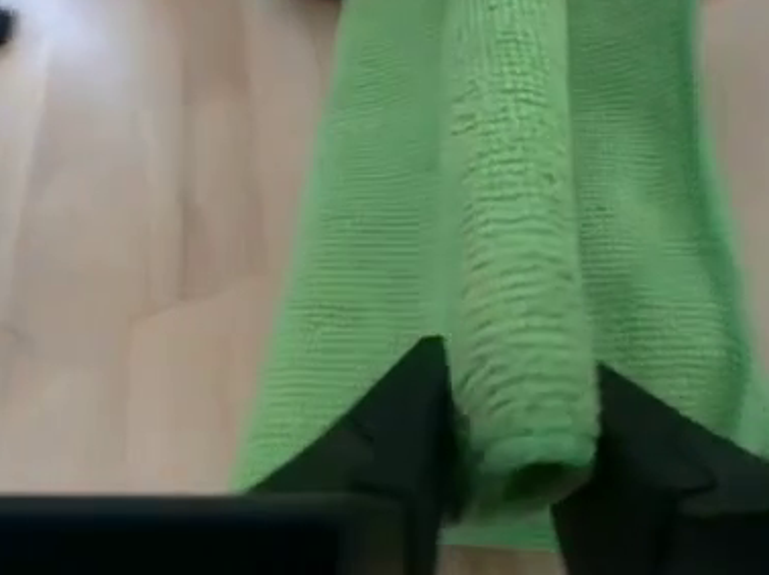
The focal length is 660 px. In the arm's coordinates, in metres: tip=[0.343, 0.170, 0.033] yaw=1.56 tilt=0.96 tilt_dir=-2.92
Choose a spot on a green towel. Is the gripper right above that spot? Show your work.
Green towel: pixel (511, 232)
Where the gripper would land: (486, 358)
Offset right in the image ≈ 0.010 m
Offset up in the image ≈ 0.006 m
Image right, in the arm's axes = (cos(yaw), sin(yaw)) = (cos(1.56), sin(1.56)) = (0.011, 1.000)
Image up, in the arm's axes = (-sin(yaw), cos(yaw)) = (-1.000, 0.011)
Move = offset right × image right + offset up × image up = 0.010 × (0.011, 1.000) + 0.006 × (-1.000, 0.011) = (-0.006, 0.010) m
Goal = tip + move = (0.343, 0.170) + (-0.006, 0.010) = (0.337, 0.180) m
Distance to move = √((-0.006)² + 0.010²) = 0.012 m
Lined up (within 0.02 m)? 0.012 < 0.02, so yes
